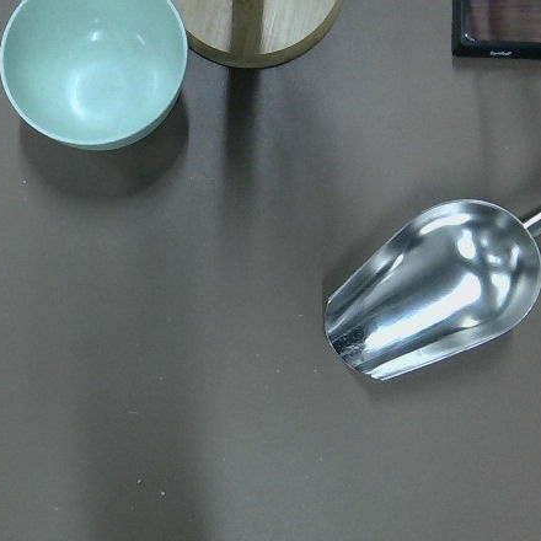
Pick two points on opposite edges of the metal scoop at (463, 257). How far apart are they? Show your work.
Physical size ≈ 9.9 cm
Opposite edges: (442, 202), (495, 337)
Size in pixels = √((495 - 442)² + (337 - 202)²) = 145 px
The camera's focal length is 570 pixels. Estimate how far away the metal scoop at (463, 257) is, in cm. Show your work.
Depth = focal length × physical size / size in pixels = 570 × 9.9 / 145 = 38.9 cm
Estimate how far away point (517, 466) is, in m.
0.403
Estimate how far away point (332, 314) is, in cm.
41.0
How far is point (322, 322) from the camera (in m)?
0.423
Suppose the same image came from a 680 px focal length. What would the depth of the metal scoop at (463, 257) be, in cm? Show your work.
Depth = focal length × physical size / size in pixels = 680 × 9.9 / 145 = 46.4 cm
